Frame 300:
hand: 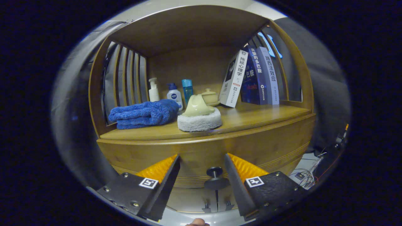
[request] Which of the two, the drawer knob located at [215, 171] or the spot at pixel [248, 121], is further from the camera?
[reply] The spot at pixel [248, 121]
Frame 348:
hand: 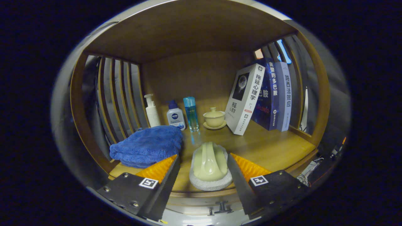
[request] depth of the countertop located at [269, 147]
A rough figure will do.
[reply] 21 cm
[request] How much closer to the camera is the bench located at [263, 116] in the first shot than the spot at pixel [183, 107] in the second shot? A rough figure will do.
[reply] 26 cm
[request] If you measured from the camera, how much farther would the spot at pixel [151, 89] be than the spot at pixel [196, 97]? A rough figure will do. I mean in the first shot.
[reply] 23 cm
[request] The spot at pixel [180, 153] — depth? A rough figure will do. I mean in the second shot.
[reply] 25 cm
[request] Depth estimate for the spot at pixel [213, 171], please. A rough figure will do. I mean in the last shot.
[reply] 13 cm
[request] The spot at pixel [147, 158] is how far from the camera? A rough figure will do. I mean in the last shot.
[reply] 16 cm
